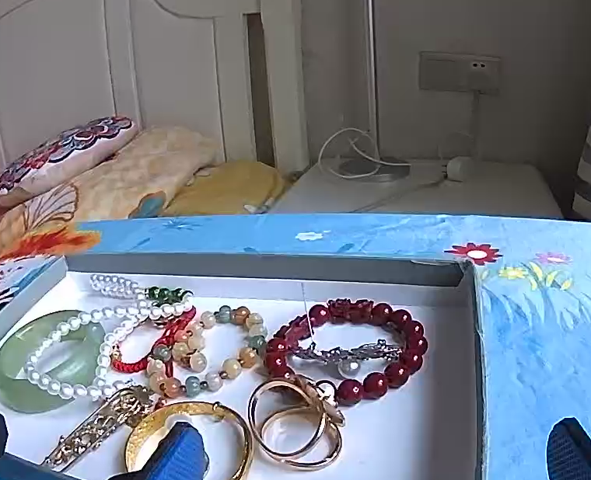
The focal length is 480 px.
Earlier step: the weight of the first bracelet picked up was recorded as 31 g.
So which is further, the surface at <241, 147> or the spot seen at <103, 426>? surface at <241, 147>
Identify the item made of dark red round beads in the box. A beaded bracelet
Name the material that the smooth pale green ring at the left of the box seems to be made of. Jade or similar stone
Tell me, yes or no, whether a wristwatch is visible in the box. No
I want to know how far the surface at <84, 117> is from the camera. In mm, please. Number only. 1252
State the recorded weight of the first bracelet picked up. 31 g
